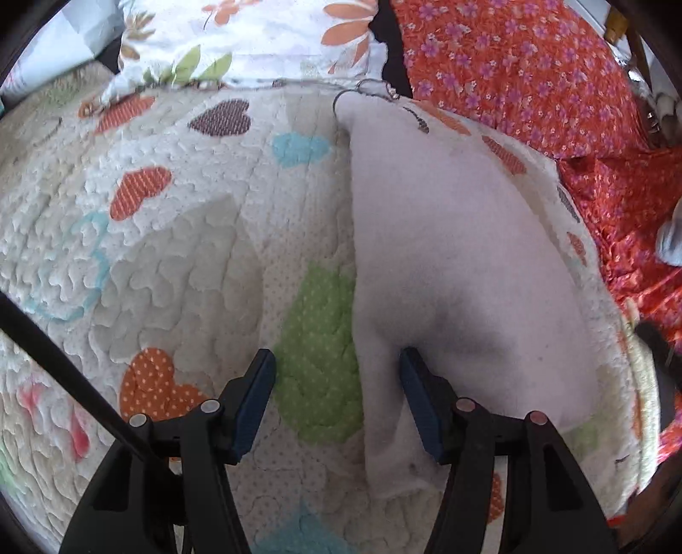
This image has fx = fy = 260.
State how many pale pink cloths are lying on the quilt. There is one pale pink cloth on the quilt.
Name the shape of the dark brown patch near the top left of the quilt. A heart
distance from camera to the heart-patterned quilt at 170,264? 13.6 cm
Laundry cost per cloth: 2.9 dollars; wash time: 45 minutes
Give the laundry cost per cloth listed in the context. 2.9 dollars
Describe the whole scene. A pale pink cloth lies on a cream quilt decorated with colorful patches, with a black two-fingered gripper in the foreground. A white pillow with leaf and flower prints sits at the top, and red floral fabric is at the upper right.
